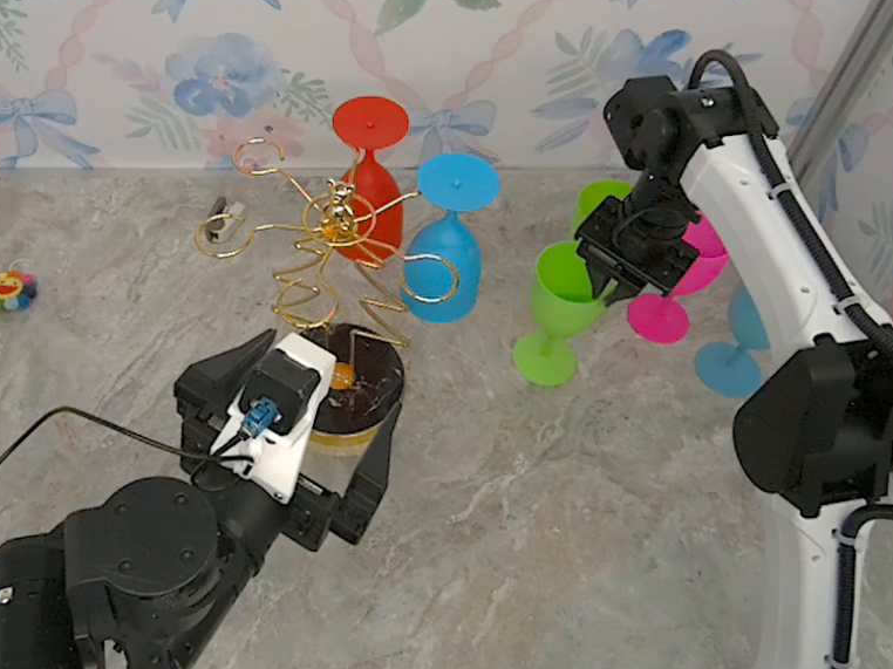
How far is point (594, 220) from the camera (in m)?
0.839
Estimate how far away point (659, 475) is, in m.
0.955
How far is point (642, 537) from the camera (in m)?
0.909
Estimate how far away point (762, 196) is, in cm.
62.6
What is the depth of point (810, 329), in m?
0.568
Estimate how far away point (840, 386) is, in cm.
54.7
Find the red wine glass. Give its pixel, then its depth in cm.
(367, 124), 86.0 cm
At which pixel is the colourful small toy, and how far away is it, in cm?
(7, 292), 108.9 cm
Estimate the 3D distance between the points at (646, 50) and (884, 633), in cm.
70.0
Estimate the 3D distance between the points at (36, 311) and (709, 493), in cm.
80.8
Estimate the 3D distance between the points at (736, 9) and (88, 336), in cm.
88.3
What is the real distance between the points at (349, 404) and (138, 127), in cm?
50.3
